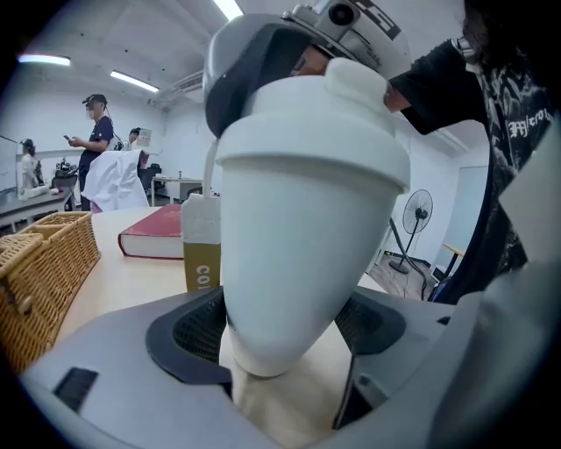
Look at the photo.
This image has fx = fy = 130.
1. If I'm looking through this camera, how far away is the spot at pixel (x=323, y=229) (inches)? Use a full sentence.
From the viewpoint of this photo, the spot at pixel (x=323, y=229) is 1.7 in away.
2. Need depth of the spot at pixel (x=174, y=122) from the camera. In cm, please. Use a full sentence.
Relative to the camera, the spot at pixel (x=174, y=122) sits at a depth of 298.8 cm.
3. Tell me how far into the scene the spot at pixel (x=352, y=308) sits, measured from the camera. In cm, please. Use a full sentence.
Measured from the camera, the spot at pixel (x=352, y=308) is 6.1 cm away.
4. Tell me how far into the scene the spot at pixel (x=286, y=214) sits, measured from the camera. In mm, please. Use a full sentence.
The depth of the spot at pixel (x=286, y=214) is 43 mm.
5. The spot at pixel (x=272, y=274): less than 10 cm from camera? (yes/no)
yes
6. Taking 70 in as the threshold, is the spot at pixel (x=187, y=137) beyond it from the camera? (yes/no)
yes
